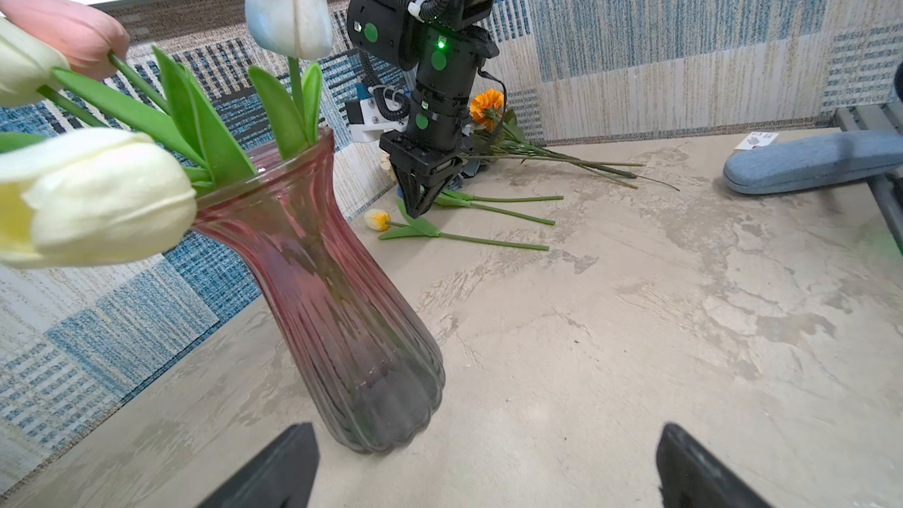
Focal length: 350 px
[INFO] TCP approach distance the pink tulip: 5.5 inches
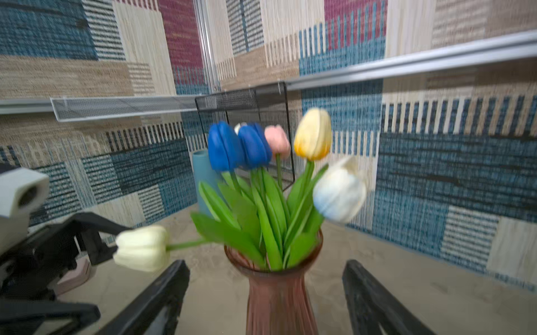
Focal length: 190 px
[INFO] TCP approach distance the blue tulip near (226, 152): 3.6 inches
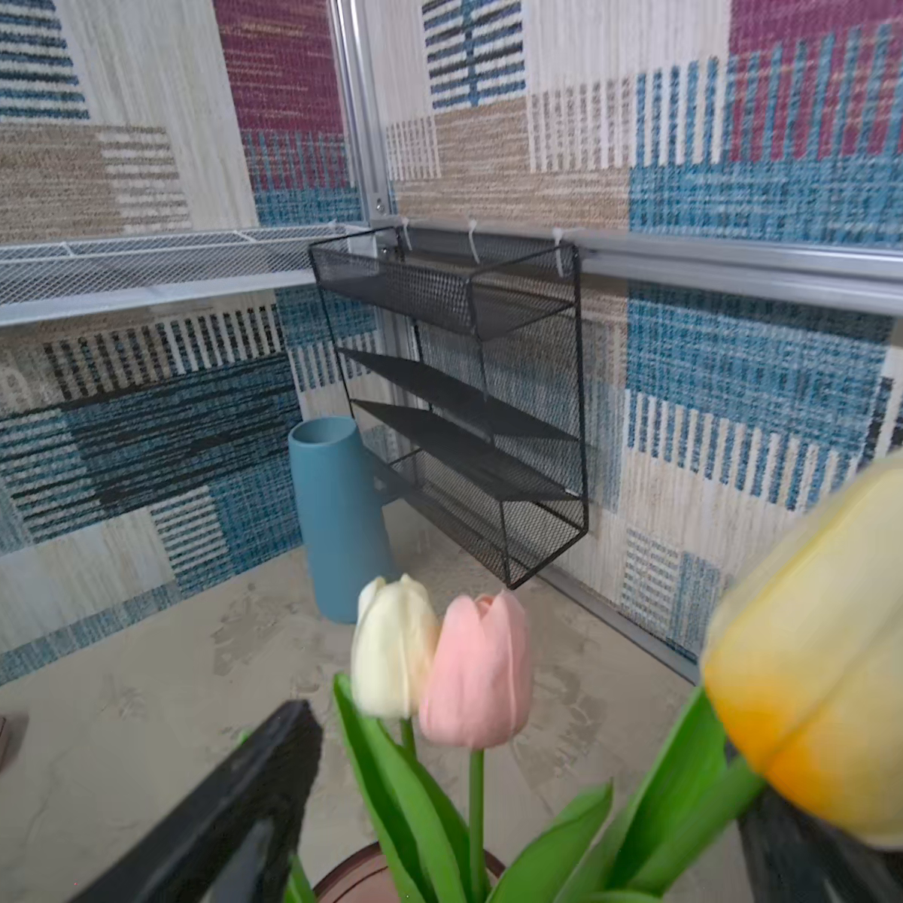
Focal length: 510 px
[INFO] TCP approach distance the pink tulip near (478, 688): 1.8 inches
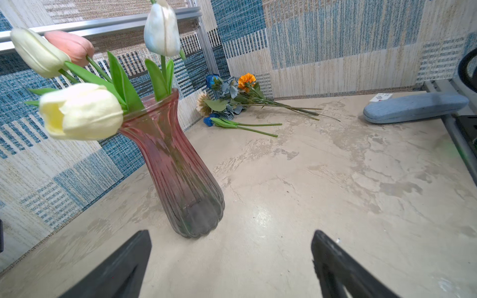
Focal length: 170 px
[INFO] TCP approach distance the pink tulip: 6.3 inches
